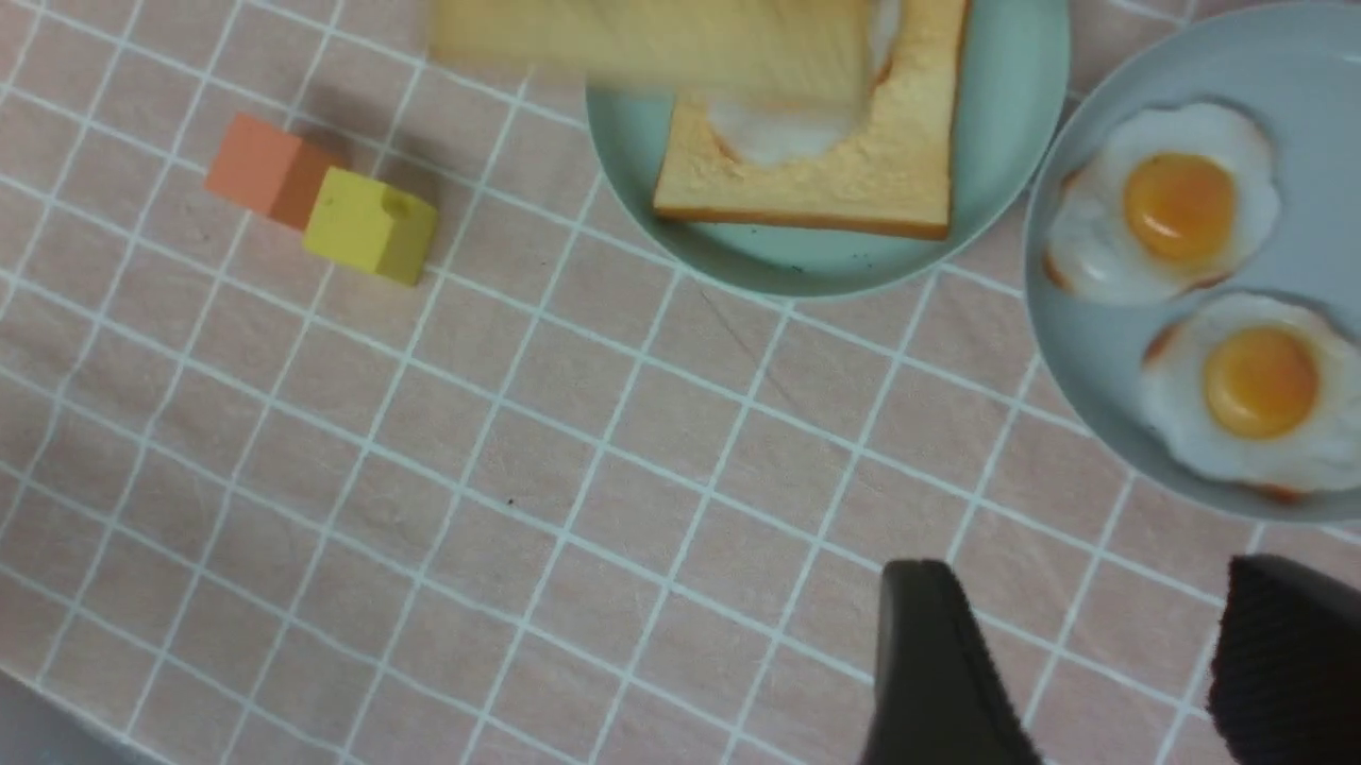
Would a rightward swipe starting at the top slice near (762, 49), as seen by the camera, head toward the orange cube near (267, 173)?
A) no
B) yes
A) no
If the camera were focused on the top slice near (762, 49), would switching to the orange cube near (267, 173) mean focusing farther away?
A) no
B) yes
B) yes
Which of the orange cube near (267, 173) or the top slice near (762, 49) could a straight wire from the camera reach using the shorter length?
A) the top slice
B) the orange cube
A) the top slice
Which vertical line of a 3x3 composition grid lies closer to the orange cube near (267, 173): right or left?
A) right
B) left
B) left
